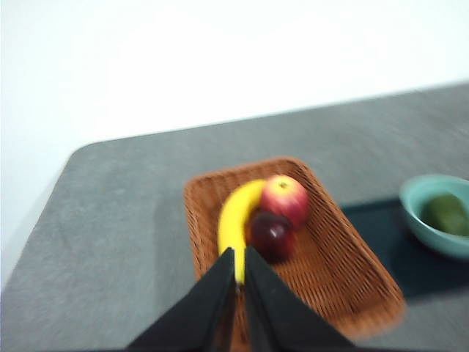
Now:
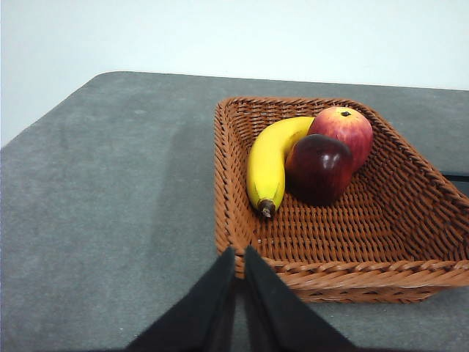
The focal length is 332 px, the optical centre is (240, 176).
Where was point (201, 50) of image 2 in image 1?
[159, 112]
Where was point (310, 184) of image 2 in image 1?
[266, 254]
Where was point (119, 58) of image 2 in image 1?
[87, 133]
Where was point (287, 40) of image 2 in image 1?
[232, 89]
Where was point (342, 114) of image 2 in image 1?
[281, 185]
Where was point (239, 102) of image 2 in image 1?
[202, 180]
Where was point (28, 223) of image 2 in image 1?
[63, 333]
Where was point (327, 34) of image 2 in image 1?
[265, 76]
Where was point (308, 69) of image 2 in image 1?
[256, 107]
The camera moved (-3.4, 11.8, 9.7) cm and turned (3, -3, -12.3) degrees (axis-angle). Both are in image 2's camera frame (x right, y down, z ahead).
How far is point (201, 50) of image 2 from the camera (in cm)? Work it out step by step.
Same point in image 1: (159, 112)
Lens distortion: small
Without the rotation = (159, 112) rotated by (-3, 3, 12.3) degrees = (191, 117)
Disparity in y = 117 - 50 = 67 px
Pixels from centre = 117 - 176 = -59 px
Depth = (focal length × move down - pixels from centre × move ahead) / disparity = (332 × 11.8 - (-59) × 9.7) / 67 = (3917.6 - (-572.3)) / 67 = 4489.9 / 67 = 67.0 cm
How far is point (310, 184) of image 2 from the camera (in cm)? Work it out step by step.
Same point in image 1: (266, 254)
Lens distortion: small
Without the rotation = (266, 254) rotated by (-3, 3, 12.3) degrees = (264, 279)
Disparity in y = 279 - 184 = 95 px
Pixels from centre = 279 - 176 = 103 px
Depth = (focal length × move down - pixels from centre × move ahead) / disparity = (332 × 11.8 - 103 × 9.7) / 95 = (3917.6 - 999.1) / 95 = 2918.5 / 95 = 30.7 cm
